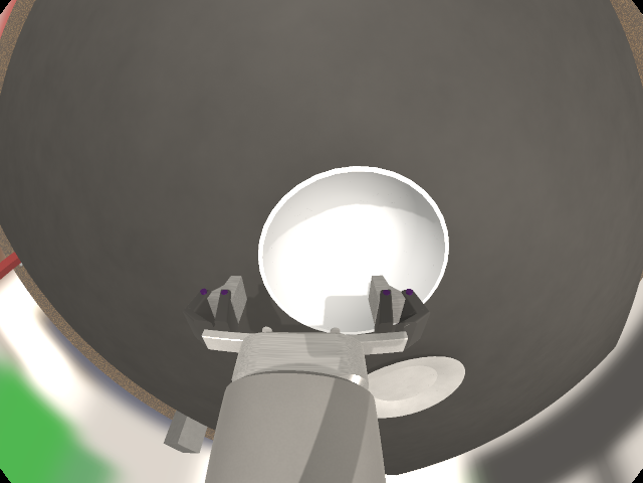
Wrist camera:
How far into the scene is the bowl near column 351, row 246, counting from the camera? 0.199 m.
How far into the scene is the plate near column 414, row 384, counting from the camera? 0.298 m.
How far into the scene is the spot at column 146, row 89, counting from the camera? 0.142 m.
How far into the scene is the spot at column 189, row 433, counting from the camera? 1.443 m.
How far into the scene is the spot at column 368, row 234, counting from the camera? 0.194 m.
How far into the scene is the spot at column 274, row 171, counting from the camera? 0.177 m.
